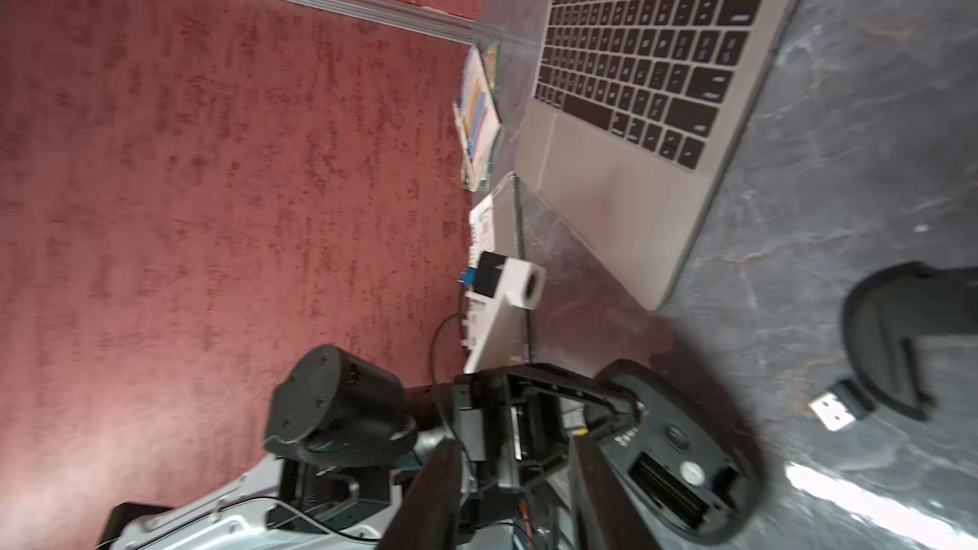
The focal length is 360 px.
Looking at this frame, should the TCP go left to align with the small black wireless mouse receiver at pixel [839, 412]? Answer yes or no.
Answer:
No
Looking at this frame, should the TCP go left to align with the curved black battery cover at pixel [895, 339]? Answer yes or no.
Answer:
No
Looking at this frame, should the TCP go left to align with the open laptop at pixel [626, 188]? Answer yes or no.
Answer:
No
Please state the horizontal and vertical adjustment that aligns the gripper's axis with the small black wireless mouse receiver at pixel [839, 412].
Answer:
147 mm right, 45 mm down
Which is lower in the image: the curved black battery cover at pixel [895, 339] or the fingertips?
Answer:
The fingertips
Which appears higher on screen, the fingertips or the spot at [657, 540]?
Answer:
The fingertips
